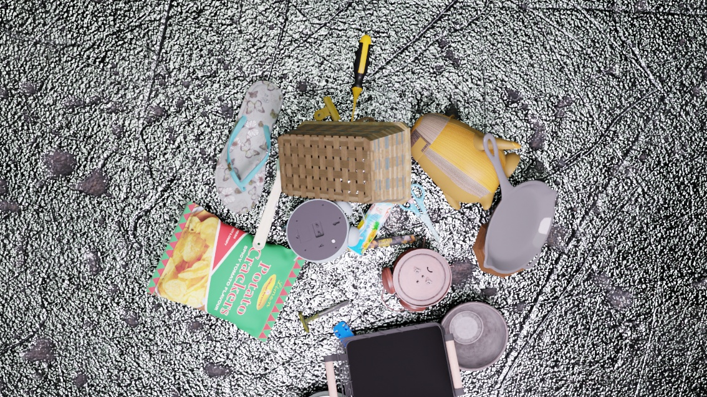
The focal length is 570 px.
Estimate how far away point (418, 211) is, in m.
1.17
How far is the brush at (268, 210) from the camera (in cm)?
112.1
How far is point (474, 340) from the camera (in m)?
1.15
